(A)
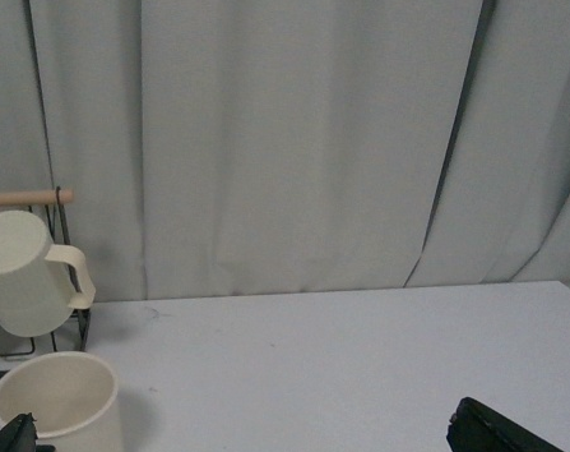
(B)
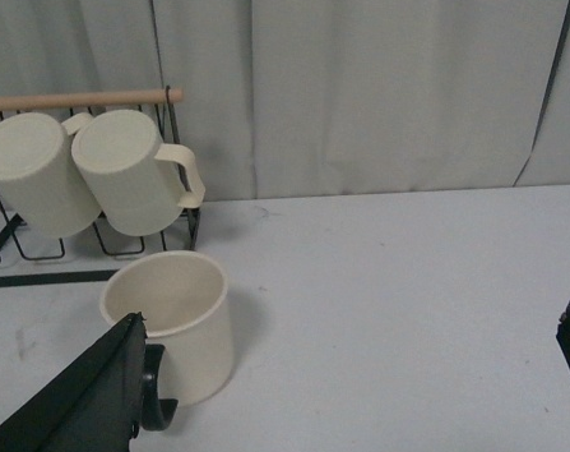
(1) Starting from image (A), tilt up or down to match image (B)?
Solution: Down.
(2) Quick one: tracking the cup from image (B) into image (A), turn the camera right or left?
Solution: Left.
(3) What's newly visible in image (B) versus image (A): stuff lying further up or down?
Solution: Down.
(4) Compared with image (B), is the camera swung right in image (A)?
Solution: Yes.
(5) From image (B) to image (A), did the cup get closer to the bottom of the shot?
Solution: Yes.
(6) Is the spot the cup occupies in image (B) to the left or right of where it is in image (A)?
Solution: Right.
